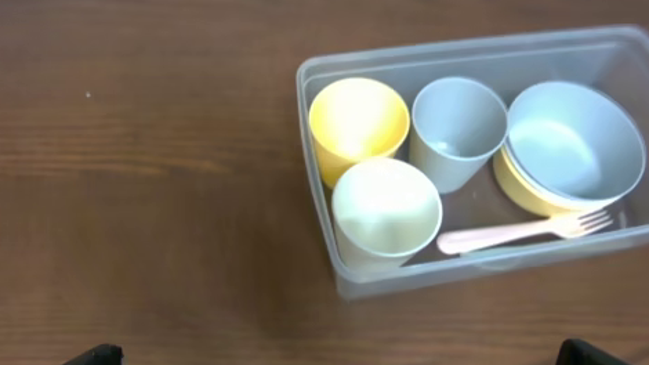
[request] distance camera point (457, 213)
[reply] ~40.9 cm
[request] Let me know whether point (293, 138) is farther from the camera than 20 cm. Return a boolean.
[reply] True
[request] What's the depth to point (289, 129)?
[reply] ~44.7 cm
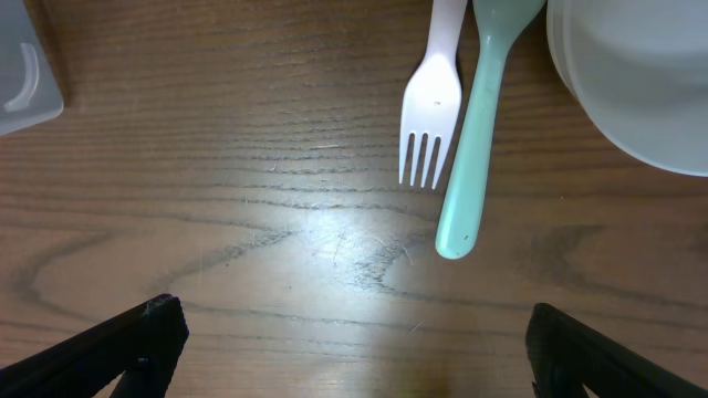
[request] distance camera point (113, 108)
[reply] ~18.2 cm
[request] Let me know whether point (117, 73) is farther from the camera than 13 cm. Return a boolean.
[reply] True
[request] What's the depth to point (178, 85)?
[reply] ~17.4 cm
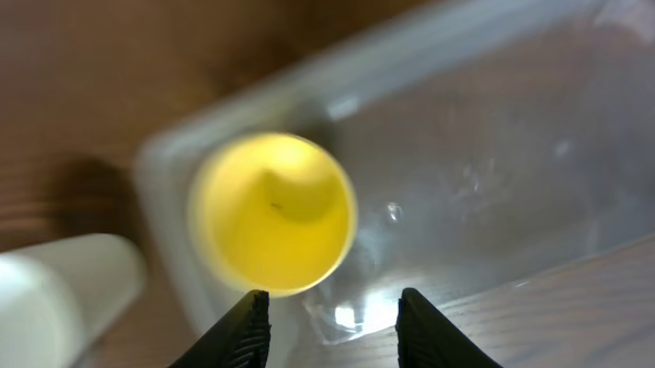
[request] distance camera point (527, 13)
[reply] ~23.3 cm
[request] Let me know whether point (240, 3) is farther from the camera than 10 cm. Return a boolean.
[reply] True
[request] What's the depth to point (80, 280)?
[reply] ~20.6 cm
